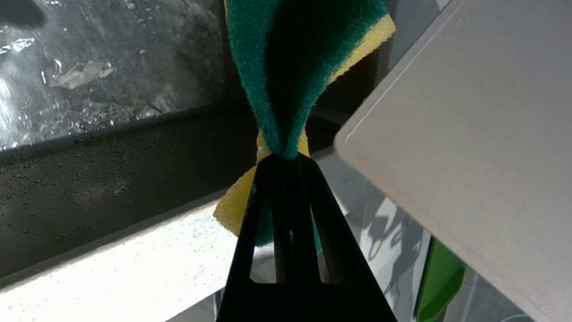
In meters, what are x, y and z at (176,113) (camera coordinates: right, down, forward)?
(-0.150, -0.064, 0.508)

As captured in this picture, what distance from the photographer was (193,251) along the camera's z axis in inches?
12.89

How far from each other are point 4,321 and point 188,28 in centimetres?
39.1

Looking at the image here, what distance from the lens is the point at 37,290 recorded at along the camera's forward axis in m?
0.234

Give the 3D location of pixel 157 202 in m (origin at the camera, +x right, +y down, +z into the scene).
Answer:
(-0.112, 0.036, 0.323)

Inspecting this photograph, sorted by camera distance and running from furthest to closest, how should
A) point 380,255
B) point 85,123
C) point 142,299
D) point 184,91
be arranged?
point 380,255 → point 184,91 → point 85,123 → point 142,299

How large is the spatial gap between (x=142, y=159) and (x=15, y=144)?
0.134 m

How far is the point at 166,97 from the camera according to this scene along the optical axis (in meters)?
0.495

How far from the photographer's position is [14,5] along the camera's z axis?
35.4 cm

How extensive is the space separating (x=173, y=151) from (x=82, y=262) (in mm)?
185

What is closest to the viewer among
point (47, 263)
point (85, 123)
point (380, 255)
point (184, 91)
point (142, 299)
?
point (47, 263)

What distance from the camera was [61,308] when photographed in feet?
0.817

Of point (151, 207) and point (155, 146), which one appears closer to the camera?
point (151, 207)

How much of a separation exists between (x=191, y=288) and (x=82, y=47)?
0.945 feet

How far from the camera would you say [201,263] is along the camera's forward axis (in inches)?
13.37

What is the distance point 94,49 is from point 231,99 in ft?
0.692

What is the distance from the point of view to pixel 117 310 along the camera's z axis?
0.926ft

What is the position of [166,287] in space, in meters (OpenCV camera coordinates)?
(-0.103, 0.109, 0.313)

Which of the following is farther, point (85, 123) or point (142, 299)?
point (85, 123)

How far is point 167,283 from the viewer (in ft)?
1.028

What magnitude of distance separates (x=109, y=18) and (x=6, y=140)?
0.174 m

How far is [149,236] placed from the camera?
289mm

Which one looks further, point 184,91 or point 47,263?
point 184,91
